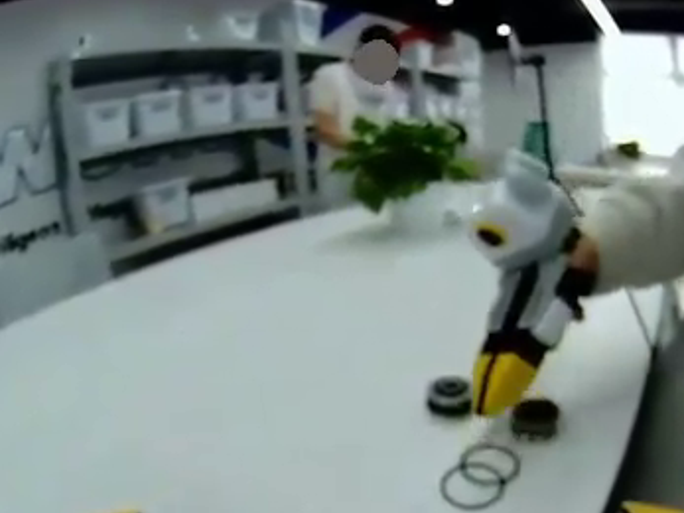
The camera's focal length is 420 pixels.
depth to the spot at pixel (265, 87): 2463 mm
the spot at pixel (343, 267) vs the spot at pixel (582, 431) farther: The spot at pixel (343, 267)
the spot at pixel (519, 490) or the spot at pixel (430, 464) farther away: The spot at pixel (430, 464)
sensor-to-spot at pixel (152, 62) distance: 2188 mm
the spot at pixel (152, 62) ↔ the spot at pixel (519, 490) distance: 2709 mm
the spot at pixel (99, 492) depth from viewpoint: 264 mm
